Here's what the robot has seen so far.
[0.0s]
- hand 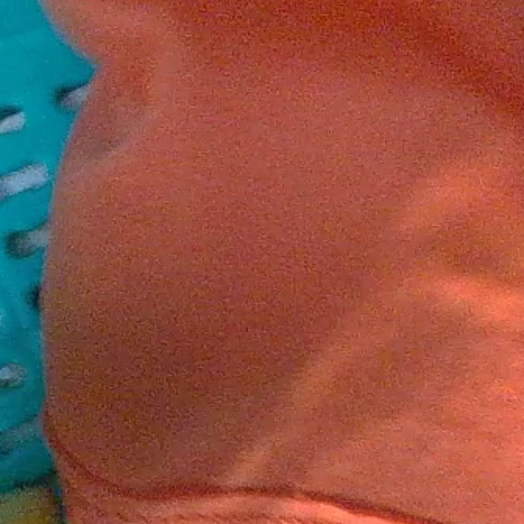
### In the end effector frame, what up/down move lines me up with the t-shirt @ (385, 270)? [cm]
Offset is 3.1 cm up.

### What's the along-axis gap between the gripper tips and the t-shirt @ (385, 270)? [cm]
Roughly 2.5 cm.

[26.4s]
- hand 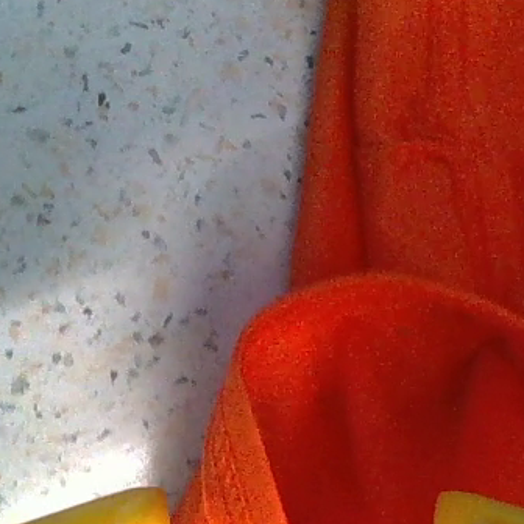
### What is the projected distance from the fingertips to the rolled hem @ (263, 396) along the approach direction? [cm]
3.5 cm or so.

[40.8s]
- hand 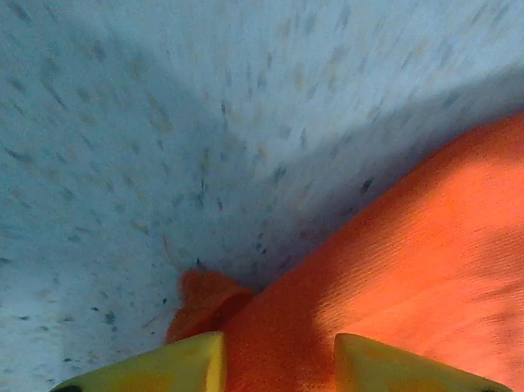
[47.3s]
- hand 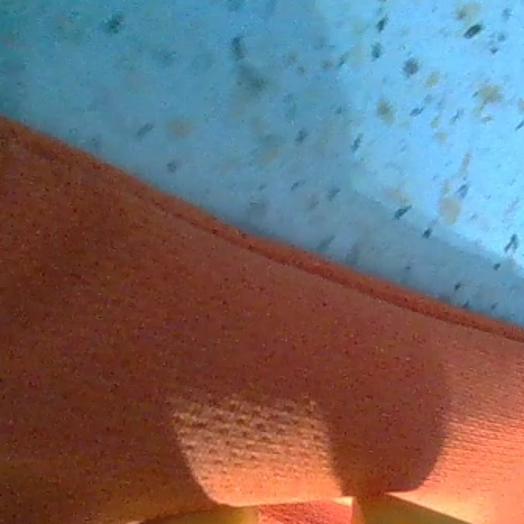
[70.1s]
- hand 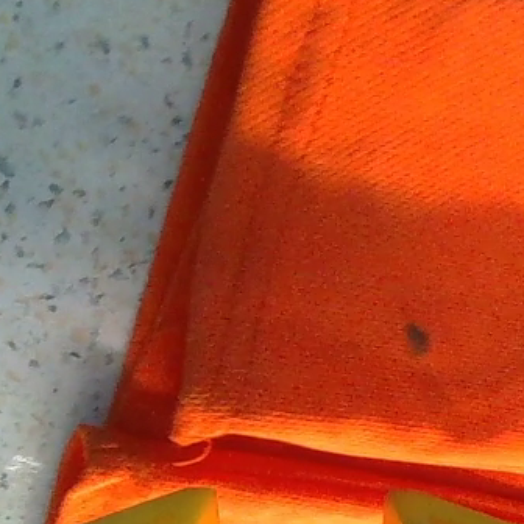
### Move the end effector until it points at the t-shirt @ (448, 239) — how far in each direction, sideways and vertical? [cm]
That's 3.3 cm right and 2.2 cm up.

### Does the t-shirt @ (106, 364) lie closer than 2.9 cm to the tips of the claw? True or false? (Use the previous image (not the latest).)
False

